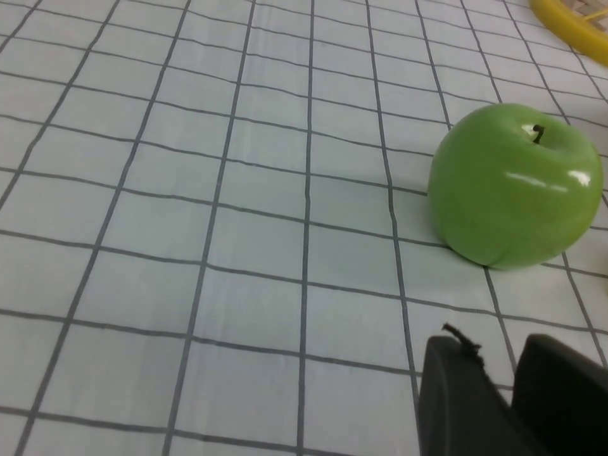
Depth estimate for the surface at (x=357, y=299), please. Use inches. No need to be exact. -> Around 11 inches.
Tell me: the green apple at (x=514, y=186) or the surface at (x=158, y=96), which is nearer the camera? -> The nearer one is the green apple at (x=514, y=186).
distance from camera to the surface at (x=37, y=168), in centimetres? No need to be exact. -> 28 centimetres.
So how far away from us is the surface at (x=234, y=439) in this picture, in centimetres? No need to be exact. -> About 21 centimetres.
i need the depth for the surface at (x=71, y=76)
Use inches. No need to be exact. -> I'd estimate 13 inches.
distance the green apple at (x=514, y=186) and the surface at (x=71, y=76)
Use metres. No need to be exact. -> Straight line: 0.26 metres.
